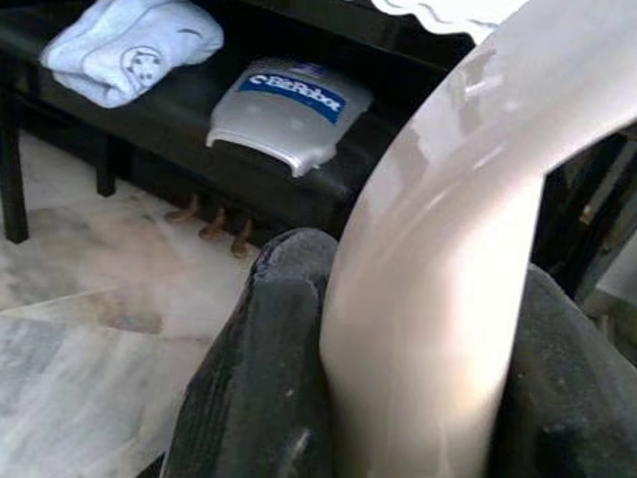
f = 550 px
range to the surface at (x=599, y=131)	67mm
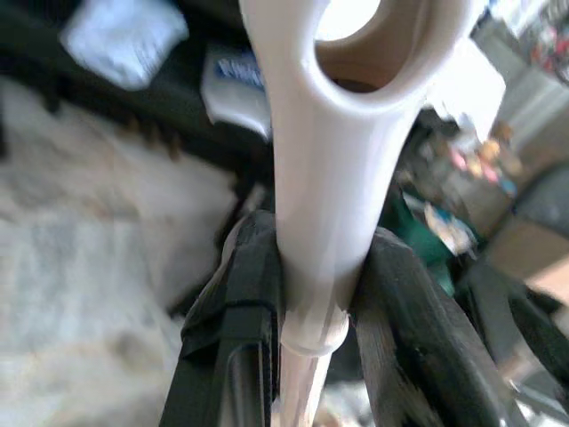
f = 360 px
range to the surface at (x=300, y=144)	61mm
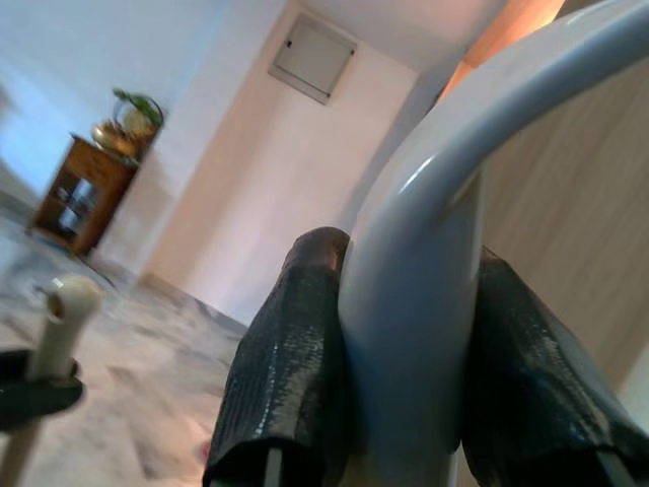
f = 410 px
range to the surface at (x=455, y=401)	64mm
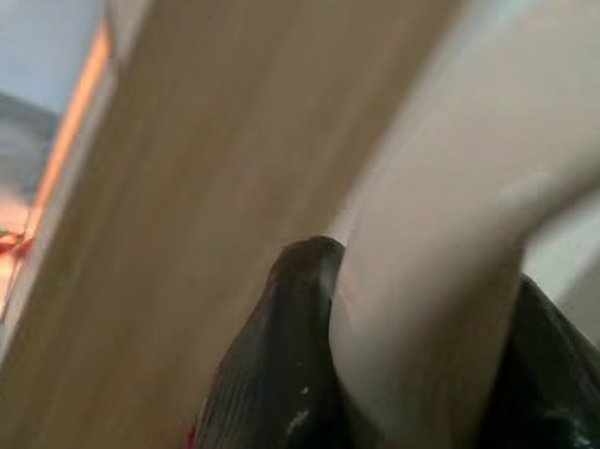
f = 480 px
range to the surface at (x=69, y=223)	793mm
